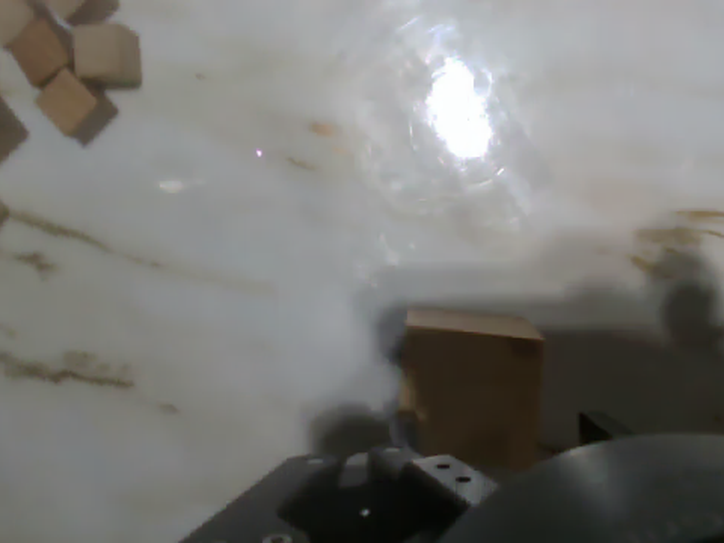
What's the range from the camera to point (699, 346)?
27.9 cm
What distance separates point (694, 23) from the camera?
26.9 cm
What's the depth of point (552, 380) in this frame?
28.6 cm
